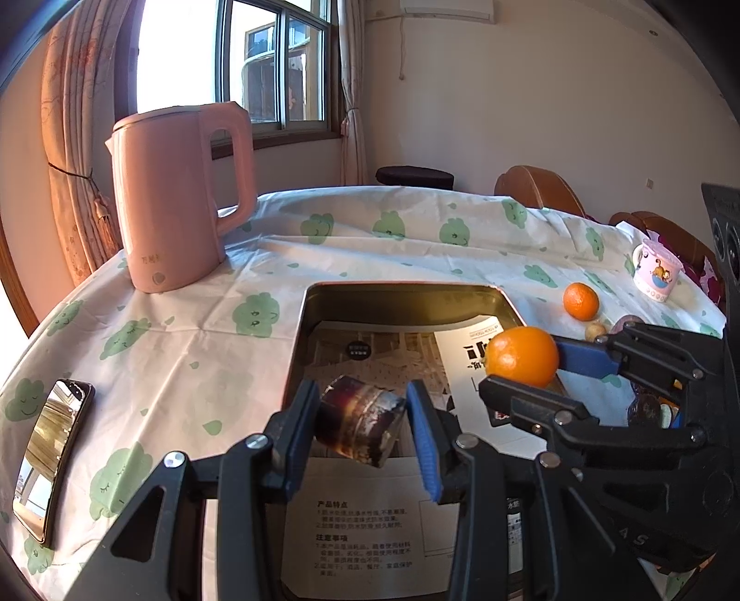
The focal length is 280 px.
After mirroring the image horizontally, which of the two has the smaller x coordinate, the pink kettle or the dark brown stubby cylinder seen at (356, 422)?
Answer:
The dark brown stubby cylinder.
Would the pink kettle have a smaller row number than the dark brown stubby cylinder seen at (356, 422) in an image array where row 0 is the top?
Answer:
Yes.
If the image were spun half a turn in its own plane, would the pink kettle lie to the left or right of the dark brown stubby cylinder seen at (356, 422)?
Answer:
Right.
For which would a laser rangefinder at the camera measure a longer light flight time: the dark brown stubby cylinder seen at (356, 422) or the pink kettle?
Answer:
The pink kettle.
